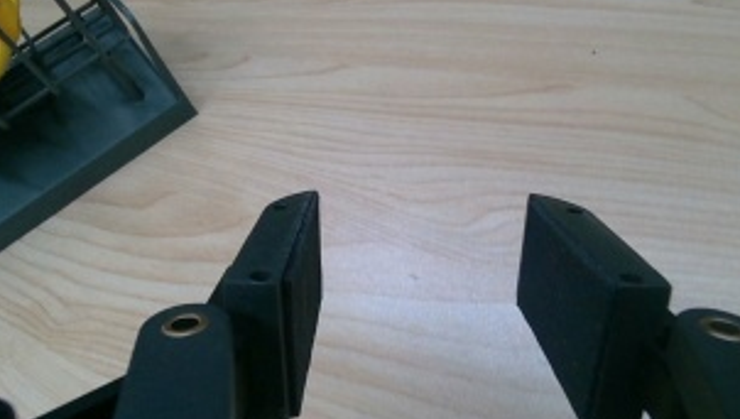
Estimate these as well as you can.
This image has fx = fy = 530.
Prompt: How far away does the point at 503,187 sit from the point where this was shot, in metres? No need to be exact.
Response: 0.21

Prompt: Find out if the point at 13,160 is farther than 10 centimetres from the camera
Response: yep

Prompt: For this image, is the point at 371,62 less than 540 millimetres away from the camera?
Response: yep

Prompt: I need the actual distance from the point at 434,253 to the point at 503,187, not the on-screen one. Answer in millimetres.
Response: 39

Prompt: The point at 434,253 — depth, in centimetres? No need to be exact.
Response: 20

